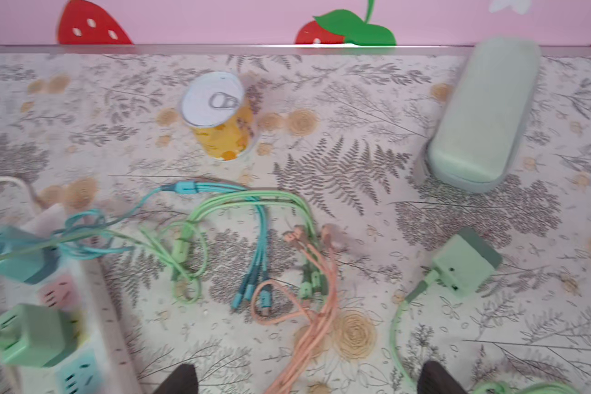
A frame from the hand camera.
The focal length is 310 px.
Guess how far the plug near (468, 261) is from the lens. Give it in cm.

The camera is 26.4 centimetres from the plug near (468, 261).

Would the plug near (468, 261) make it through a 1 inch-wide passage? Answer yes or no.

No

